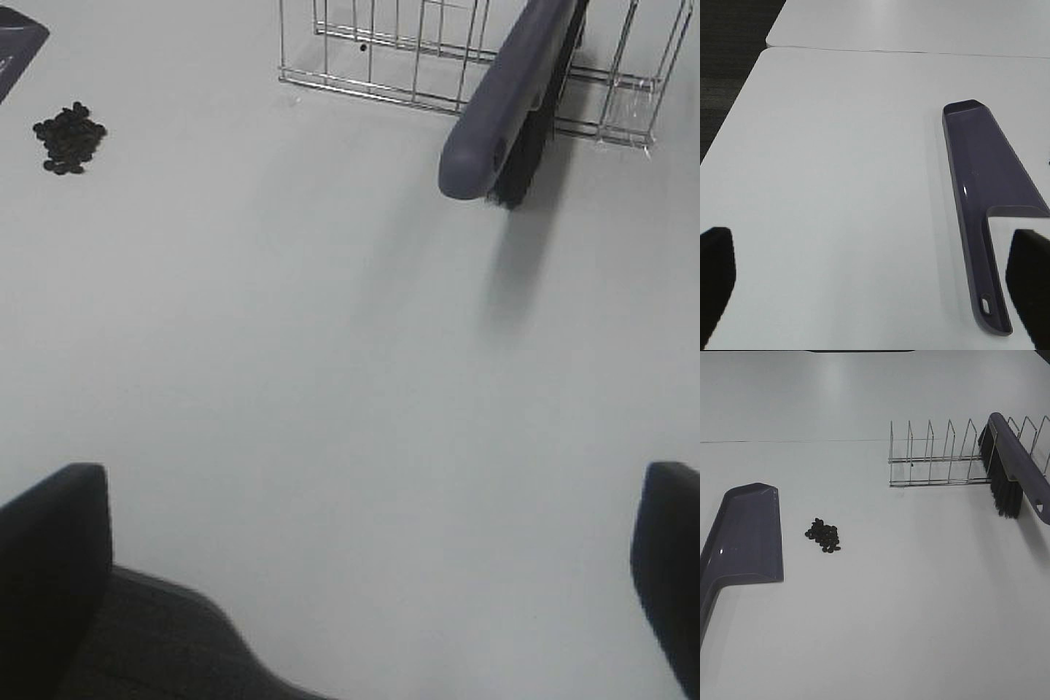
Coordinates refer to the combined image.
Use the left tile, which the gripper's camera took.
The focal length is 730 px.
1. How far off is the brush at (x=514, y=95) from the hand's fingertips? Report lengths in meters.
About 0.297 m.
